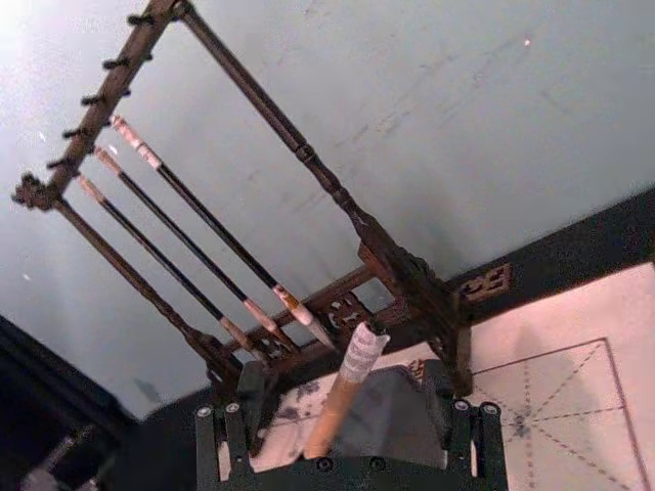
The handle at (x=338, y=404) — depth in cm? Answer in JSON. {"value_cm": 20.3}
How much distance separates the camera from the spot at (x=50, y=433) in cm? Answer in JSON. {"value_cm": 84.5}
If I drew a straight line from the handle at (x=338, y=404) to the spot at (x=428, y=164), how long would it be in cm? Answer in JSON. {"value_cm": 24.9}
I'd like to know the distance between the spot at (x=383, y=364) and the spot at (x=307, y=27). Give it in cm. Answer in JSON. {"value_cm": 31.6}
How far off is the spot at (x=58, y=53) from whoever took this picture in cm? Answer in JSON. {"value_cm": 44.6}
Give me the depth of the spot at (x=383, y=364). Give it in cm. Answer in JSON. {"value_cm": 39.3}
